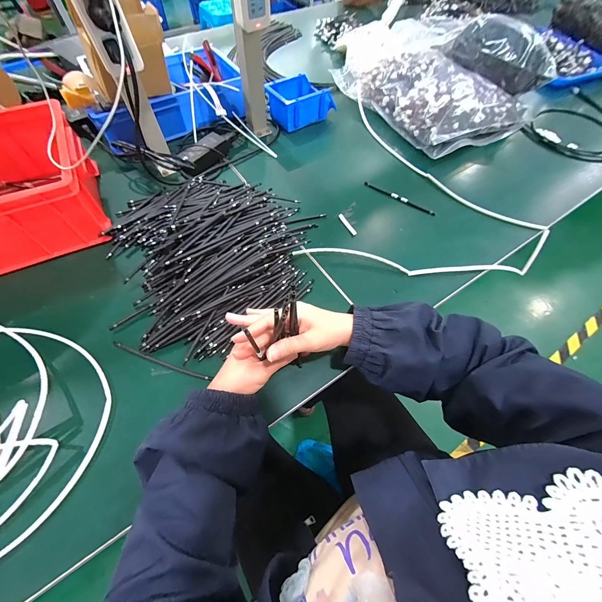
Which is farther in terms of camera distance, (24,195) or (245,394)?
(24,195)

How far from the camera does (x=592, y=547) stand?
161mm

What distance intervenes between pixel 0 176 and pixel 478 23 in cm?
110.4

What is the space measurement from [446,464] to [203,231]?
16.28 inches

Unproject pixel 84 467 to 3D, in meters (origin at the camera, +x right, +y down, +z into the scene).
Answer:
(-0.261, 0.200, 0.342)

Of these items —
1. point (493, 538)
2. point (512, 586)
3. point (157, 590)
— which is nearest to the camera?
point (512, 586)

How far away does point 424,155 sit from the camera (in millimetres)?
658

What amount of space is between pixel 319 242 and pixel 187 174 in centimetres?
33.1

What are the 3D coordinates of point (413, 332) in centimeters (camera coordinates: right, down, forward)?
(13.7, 3.9, 34.6)

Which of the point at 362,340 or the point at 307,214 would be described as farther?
the point at 307,214

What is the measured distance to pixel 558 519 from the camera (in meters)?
0.179

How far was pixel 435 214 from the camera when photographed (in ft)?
1.878

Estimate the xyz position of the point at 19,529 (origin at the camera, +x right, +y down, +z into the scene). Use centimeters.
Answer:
(-31.1, 25.3, 31.3)

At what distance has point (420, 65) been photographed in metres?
0.686

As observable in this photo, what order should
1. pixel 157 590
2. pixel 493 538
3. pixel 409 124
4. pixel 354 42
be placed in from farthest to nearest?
1. pixel 354 42
2. pixel 409 124
3. pixel 157 590
4. pixel 493 538

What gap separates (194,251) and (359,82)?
2.192 ft

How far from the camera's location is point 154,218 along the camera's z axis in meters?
0.501

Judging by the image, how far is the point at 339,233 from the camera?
54.7 centimetres

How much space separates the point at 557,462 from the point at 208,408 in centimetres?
30.9

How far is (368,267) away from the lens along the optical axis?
19.65 inches

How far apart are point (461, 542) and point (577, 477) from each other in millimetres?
88

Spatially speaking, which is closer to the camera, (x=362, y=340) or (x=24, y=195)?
(x=362, y=340)

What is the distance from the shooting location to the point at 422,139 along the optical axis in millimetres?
658
